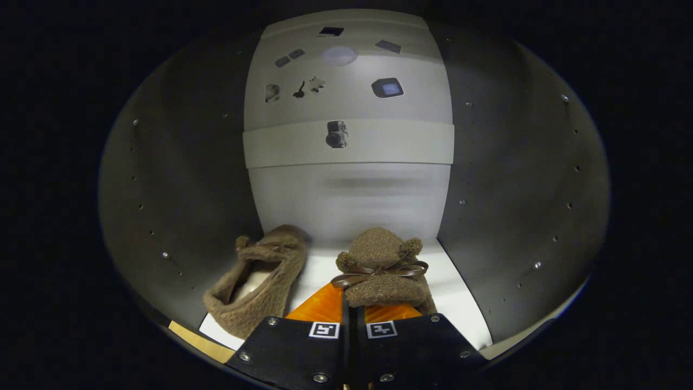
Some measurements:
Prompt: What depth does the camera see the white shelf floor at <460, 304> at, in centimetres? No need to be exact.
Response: 15

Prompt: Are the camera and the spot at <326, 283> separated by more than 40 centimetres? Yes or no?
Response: No

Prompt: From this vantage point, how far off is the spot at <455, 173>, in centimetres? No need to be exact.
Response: 23

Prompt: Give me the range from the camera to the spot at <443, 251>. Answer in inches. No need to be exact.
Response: 10

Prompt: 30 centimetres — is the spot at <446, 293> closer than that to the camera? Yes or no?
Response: Yes

